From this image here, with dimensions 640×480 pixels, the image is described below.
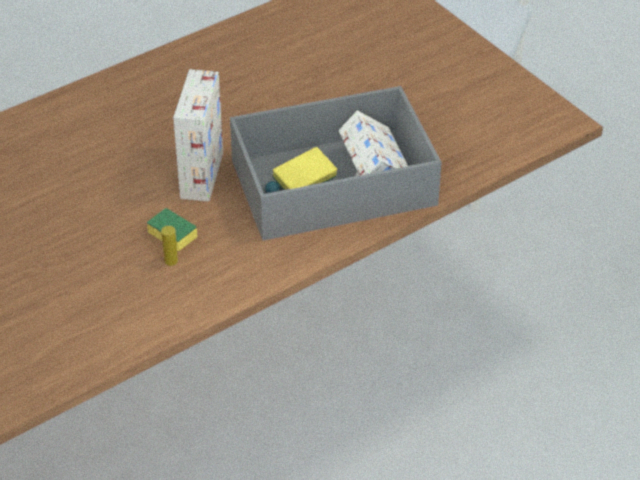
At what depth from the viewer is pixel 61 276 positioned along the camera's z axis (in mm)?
3015

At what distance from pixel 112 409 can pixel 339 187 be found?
106.8cm

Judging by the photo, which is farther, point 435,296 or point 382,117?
point 435,296

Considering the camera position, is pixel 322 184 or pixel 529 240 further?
pixel 529 240

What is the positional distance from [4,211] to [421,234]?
1.443 metres

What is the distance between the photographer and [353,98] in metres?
3.237

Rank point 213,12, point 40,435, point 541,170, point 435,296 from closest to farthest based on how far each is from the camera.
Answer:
point 40,435
point 435,296
point 541,170
point 213,12

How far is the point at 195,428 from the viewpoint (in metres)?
3.744

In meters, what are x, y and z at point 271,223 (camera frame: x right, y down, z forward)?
(-0.098, -0.033, 3.063)

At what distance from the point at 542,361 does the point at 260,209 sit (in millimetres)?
1170

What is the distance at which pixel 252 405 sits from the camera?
379.8cm

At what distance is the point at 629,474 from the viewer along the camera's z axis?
3645mm

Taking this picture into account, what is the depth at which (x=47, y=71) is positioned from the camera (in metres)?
4.775

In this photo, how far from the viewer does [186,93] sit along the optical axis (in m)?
3.080

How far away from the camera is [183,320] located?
2929mm

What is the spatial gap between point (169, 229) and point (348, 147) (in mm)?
445

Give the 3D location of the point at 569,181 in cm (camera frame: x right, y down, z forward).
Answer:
(72.7, -17.0, 440.4)

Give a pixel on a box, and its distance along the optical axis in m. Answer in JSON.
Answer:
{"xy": [198, 135], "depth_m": 3.050}
